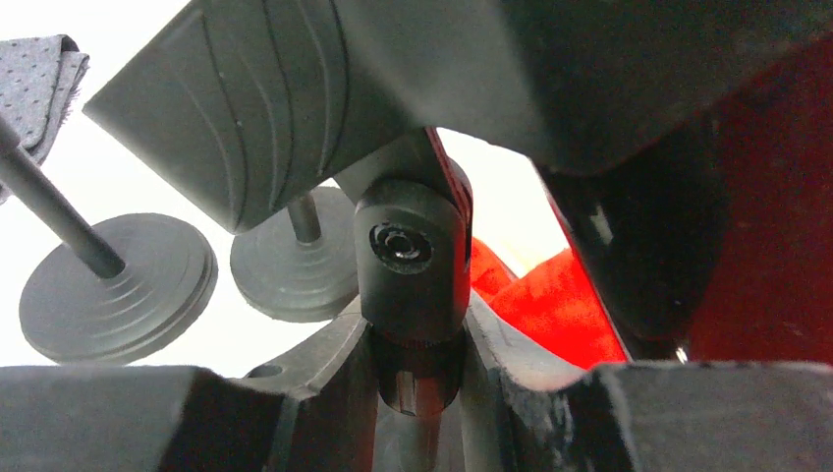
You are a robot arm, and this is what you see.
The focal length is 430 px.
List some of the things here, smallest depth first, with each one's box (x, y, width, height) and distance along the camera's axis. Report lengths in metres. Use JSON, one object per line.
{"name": "red cloth", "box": [472, 240, 154, 129], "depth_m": 0.222}
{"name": "gray dotted cloth", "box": [0, 35, 88, 130], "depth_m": 0.396}

